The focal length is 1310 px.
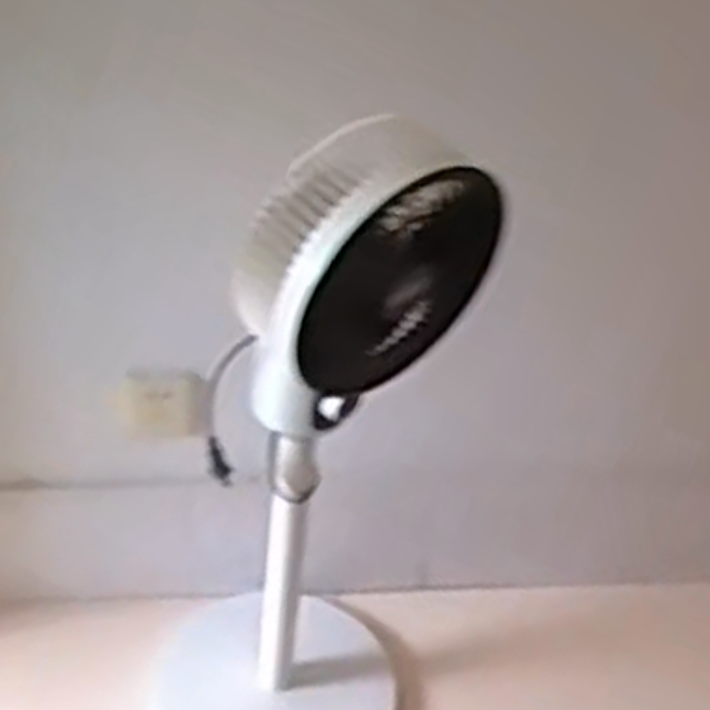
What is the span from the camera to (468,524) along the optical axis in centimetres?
175.6

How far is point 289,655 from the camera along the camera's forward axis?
152.8 centimetres

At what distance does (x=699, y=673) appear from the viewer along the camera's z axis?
173.6cm

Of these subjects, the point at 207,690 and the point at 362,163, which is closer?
the point at 362,163

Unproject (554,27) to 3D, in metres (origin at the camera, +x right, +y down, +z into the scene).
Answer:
(0.254, -0.421, 1.729)

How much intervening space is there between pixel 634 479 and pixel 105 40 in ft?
3.031

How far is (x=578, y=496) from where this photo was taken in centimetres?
181.9

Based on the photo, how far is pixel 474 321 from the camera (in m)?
1.701

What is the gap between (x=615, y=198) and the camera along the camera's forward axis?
70.66 inches

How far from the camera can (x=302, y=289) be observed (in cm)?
99.2

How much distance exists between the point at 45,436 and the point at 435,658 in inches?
22.09

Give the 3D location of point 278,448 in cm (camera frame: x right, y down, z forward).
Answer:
(-7.6, 9.3, 129.6)

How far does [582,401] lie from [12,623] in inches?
31.80

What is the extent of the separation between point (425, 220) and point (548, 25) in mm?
769

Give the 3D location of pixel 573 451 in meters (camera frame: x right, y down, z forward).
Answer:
(0.295, 0.133, 1.802)

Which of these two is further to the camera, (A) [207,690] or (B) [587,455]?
(B) [587,455]

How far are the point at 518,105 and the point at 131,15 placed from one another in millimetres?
524

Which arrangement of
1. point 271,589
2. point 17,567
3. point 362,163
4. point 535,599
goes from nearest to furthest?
point 362,163 < point 271,589 < point 17,567 < point 535,599

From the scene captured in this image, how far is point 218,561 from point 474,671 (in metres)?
0.351

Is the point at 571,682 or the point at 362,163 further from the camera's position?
the point at 571,682

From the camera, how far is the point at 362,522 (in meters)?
1.692

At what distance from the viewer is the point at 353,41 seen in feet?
5.510

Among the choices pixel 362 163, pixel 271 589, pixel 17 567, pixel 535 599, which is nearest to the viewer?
pixel 362 163
